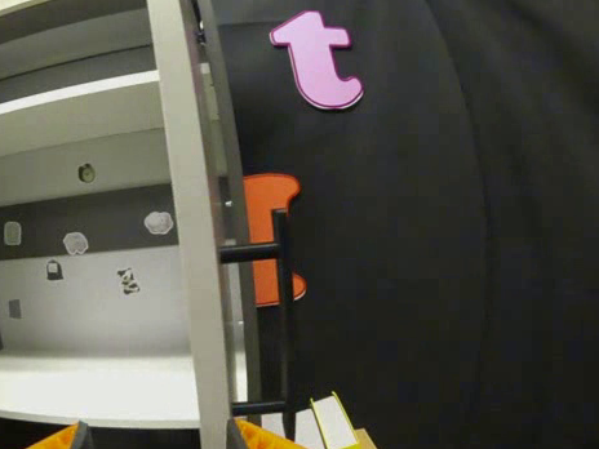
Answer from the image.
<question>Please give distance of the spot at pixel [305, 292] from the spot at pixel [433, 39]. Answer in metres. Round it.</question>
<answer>0.72 m</answer>
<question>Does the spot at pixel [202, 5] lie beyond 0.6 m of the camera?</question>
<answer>No</answer>
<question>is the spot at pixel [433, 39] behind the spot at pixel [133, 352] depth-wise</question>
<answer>Yes</answer>
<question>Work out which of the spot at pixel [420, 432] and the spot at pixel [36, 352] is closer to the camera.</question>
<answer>The spot at pixel [36, 352]</answer>
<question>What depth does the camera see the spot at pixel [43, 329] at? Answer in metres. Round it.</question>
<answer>0.62 m</answer>
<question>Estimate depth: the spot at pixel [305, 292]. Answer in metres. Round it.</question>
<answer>0.80 m</answer>
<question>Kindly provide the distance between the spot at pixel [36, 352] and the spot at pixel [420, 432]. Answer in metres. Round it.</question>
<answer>0.89 m</answer>
